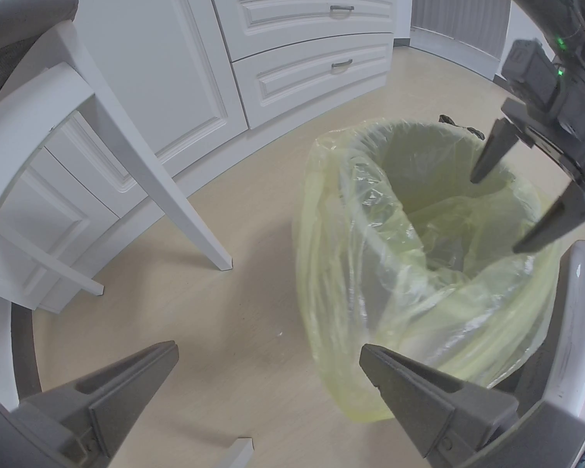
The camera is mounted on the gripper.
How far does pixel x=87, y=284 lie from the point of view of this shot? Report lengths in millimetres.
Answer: 323 millimetres
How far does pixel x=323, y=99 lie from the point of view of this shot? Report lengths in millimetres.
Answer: 628 millimetres
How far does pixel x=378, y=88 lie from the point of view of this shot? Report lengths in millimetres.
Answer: 810 millimetres
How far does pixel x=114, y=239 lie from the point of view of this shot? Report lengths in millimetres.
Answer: 393 millimetres
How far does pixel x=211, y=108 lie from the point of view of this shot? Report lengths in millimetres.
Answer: 394 millimetres
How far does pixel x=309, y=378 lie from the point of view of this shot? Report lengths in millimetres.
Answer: 272 millimetres
